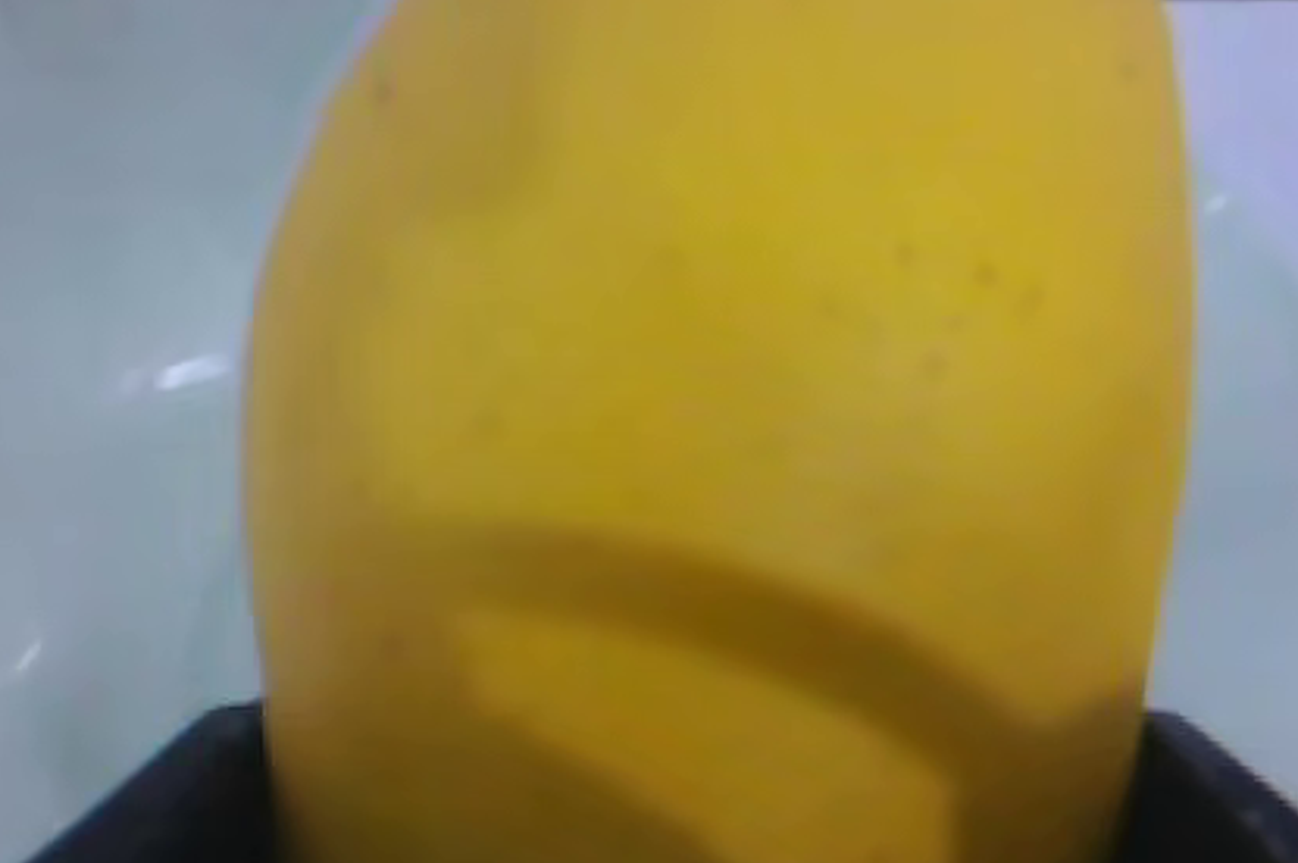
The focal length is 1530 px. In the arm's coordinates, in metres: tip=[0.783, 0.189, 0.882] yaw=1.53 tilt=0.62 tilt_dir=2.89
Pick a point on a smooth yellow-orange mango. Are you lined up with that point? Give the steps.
Smooth yellow-orange mango: at (702, 464)
Spot straight below the gripper: (684, 814)
Gap right in the picture ~ -0.007 m
Gap up in the picture ~ 0.019 m
Picture right, in the arm's axes = (cos(yaw), sin(yaw)) = (cos(1.53), sin(1.53)) = (0.041, 0.999)
Picture up, in the arm's axes = (-sin(yaw), cos(yaw)) = (-0.999, 0.041)
Move = gap right * picture right + gap up * picture up = -0.007 * (0.041, 0.999) + 0.019 * (-0.999, 0.041) = (-0.019, -0.006) m
Goal = tip + move = (0.783, 0.189) + (-0.019, -0.006) = (0.764, 0.183) m
Distance to move = sqrt((-0.019)**2 + (-0.006)**2) = 0.01992 m
Lined up (within 0.02 m)? 0.01992 < 0.02, so yes
